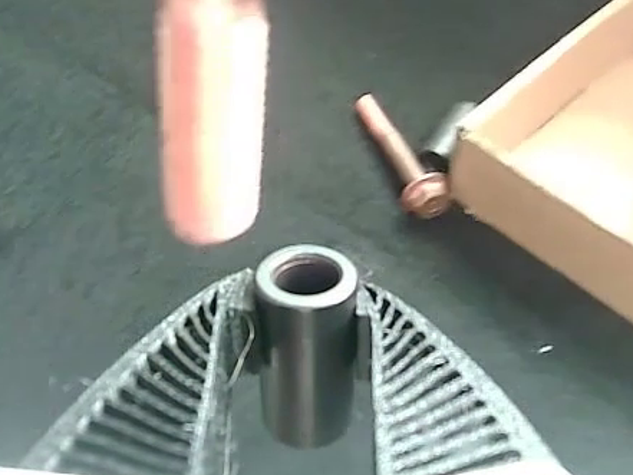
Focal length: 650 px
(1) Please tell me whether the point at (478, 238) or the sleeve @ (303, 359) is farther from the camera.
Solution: point at (478, 238)
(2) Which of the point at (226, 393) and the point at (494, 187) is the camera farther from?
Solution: point at (494, 187)
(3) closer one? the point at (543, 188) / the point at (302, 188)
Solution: point at (543, 188)
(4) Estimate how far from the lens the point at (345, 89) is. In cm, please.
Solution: 33.2
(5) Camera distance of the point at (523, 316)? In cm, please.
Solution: 26.3
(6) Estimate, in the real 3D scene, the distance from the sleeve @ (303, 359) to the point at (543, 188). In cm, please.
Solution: 15.1
